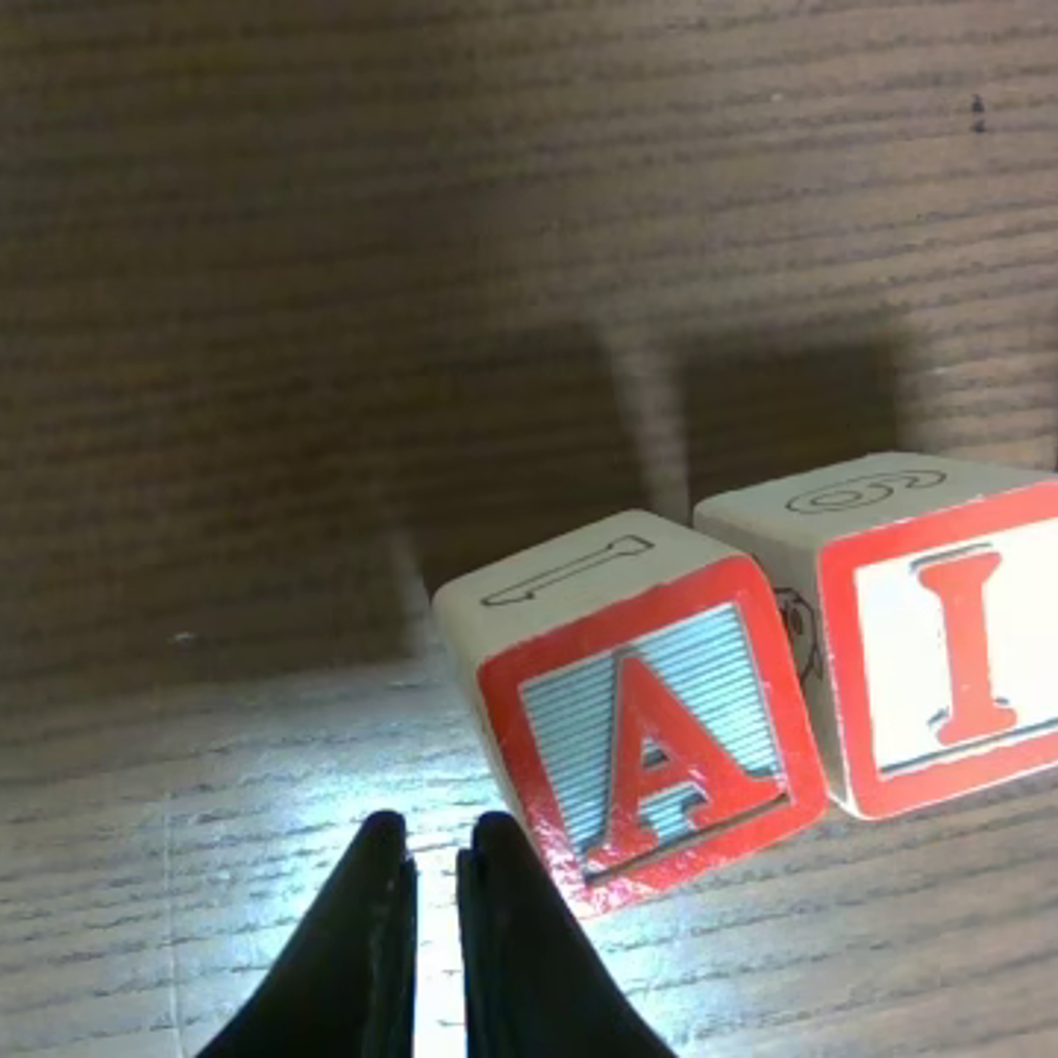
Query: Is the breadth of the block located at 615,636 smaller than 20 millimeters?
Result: nope
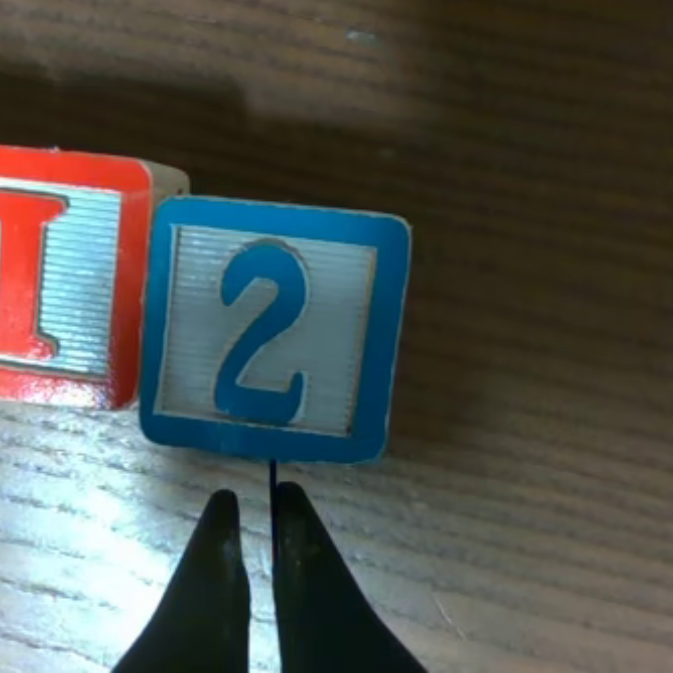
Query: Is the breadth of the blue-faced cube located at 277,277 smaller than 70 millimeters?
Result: yep
